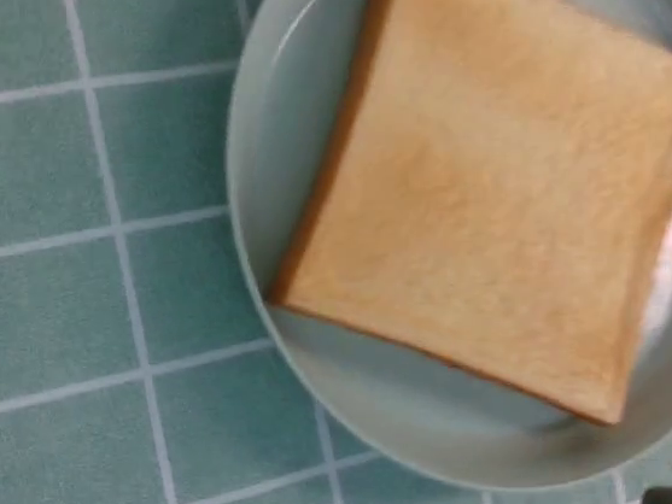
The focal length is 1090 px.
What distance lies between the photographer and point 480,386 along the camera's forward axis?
0.346 m

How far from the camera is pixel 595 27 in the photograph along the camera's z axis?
1.079ft

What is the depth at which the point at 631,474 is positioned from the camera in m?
0.375

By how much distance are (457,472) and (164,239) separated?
0.112m

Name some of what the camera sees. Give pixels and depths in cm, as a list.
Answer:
- plate (472, 447): 34.1 cm

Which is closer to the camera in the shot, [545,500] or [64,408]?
[64,408]

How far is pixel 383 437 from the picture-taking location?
0.320 meters

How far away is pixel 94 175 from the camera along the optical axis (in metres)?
0.295

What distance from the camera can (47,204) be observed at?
289 mm

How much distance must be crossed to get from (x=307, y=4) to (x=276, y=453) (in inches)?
5.16

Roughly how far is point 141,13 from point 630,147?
14.7 centimetres

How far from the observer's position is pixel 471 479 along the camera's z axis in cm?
32.3

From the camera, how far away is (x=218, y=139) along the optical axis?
312 mm

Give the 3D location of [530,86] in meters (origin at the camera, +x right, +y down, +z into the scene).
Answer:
(0.055, -0.047, 0.315)

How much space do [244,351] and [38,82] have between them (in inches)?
3.69

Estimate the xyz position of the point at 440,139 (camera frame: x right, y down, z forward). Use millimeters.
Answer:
(29, -31, 302)
